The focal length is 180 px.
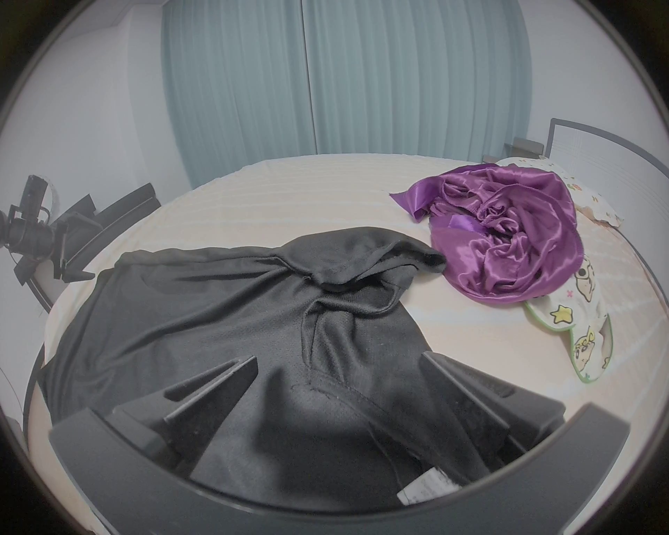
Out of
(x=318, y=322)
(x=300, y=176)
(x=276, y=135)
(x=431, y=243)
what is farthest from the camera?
(x=276, y=135)

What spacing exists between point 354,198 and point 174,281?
1.068 ft

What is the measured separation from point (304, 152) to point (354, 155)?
632mm

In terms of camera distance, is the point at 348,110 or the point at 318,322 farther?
the point at 348,110

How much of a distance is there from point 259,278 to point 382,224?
18.1 centimetres

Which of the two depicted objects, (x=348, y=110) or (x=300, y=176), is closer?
(x=300, y=176)

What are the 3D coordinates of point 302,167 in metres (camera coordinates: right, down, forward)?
(-0.125, -0.405, 0.666)

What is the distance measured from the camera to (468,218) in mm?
177

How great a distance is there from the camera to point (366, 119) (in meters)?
1.066

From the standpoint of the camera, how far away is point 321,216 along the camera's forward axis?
28.6 cm

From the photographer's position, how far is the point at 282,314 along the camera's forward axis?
0.137 metres

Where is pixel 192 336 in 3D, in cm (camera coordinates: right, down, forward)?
(-12.2, 5.8, 12.5)

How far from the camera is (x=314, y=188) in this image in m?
0.416

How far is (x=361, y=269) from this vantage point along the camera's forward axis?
5.31 inches

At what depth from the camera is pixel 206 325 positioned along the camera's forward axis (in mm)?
135

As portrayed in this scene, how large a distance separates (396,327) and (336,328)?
44mm

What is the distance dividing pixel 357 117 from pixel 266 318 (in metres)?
1.479

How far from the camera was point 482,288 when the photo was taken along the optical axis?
135 millimetres

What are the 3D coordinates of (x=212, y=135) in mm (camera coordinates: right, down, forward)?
(-1190, -1301, 1305)

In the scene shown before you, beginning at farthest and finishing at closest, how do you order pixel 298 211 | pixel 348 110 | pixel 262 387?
pixel 348 110, pixel 298 211, pixel 262 387

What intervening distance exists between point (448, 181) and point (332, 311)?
0.259 metres

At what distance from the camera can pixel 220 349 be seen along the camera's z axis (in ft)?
0.366

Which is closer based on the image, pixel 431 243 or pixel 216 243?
pixel 431 243
